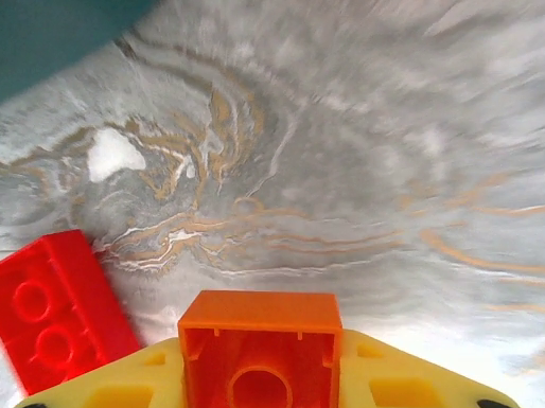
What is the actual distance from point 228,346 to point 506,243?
0.294 ft

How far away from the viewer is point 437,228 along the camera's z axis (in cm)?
12.7

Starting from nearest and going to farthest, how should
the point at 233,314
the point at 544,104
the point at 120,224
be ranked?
1. the point at 233,314
2. the point at 544,104
3. the point at 120,224

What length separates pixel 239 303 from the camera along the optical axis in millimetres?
87

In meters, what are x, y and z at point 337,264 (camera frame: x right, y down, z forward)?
(0.020, 0.019, 0.132)

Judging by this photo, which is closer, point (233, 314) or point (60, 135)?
point (233, 314)

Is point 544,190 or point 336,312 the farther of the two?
point 544,190

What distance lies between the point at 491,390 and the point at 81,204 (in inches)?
5.17

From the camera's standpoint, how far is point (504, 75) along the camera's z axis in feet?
0.399

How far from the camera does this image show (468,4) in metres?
0.122

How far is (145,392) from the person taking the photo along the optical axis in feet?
0.229

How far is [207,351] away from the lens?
0.273 feet

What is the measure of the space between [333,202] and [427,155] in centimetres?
3.1

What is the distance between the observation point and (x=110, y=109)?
140mm

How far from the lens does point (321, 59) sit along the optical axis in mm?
129

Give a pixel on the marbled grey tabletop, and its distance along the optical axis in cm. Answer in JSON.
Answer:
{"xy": [392, 159], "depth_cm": 12.8}

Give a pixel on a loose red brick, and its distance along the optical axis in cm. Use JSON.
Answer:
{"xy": [54, 308], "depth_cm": 12.4}

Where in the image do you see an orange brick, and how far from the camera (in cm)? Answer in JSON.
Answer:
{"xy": [260, 372], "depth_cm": 8.3}

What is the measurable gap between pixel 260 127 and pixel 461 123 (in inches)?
2.39

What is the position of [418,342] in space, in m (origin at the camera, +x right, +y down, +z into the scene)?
(0.045, 0.043, 0.129)
